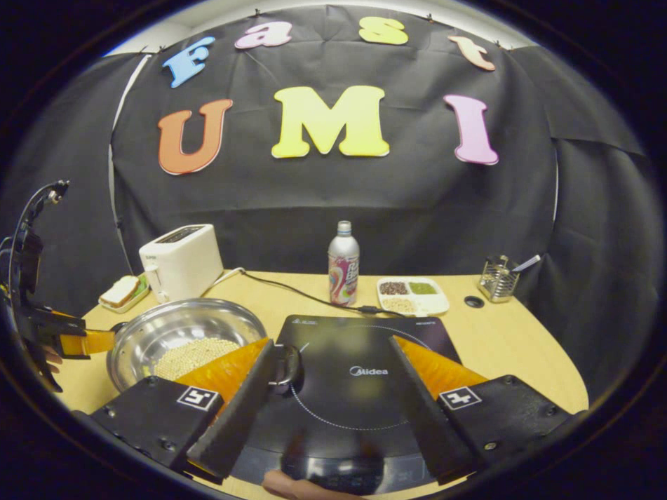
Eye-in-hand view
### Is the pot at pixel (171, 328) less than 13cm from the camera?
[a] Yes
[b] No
b

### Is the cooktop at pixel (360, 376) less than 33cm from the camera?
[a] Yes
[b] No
a

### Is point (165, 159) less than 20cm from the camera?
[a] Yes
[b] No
b

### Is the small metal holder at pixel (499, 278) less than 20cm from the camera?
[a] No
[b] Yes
a

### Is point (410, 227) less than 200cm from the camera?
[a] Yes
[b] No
a

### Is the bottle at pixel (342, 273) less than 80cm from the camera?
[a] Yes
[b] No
a

